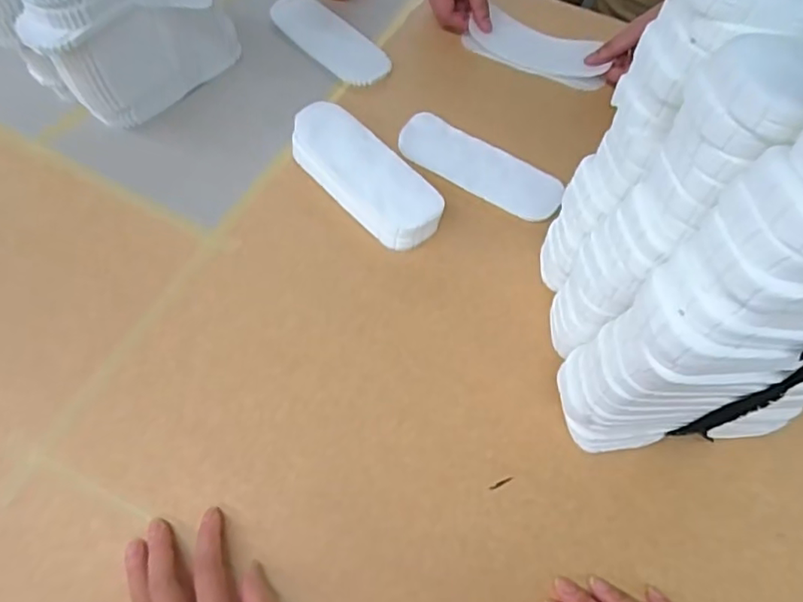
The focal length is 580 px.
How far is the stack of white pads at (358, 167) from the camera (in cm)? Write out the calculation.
Opposite edges: (296, 113), (430, 236)
True size: about 18.9 cm
Size in pixels = sqrt((430 - 296)^2 + (236 - 113)^2) = 182 px
Depth = focal length * true size / size in pixels = 580 * 18.9 / 182 = 60.2 cm
